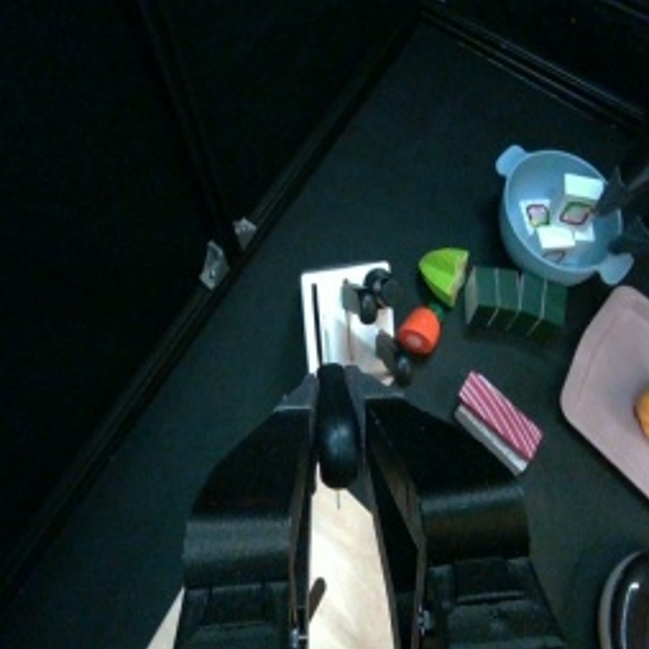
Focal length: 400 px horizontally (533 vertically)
From the viewpoint of this photo, the spot at pixel 131,123 is 310 millimetres away.
Comparing the spot at pixel 169,77 and the spot at pixel 95,596, the more distant object is the spot at pixel 95,596.
Out of the spot at pixel 129,338 and the spot at pixel 356,198, closest to the camera is the spot at pixel 129,338.
In this image, the depth of the spot at pixel 499,62 is roughly 558 millimetres.
The distance from the camera to the spot at pixel 57,509 comes out to 375 millimetres.
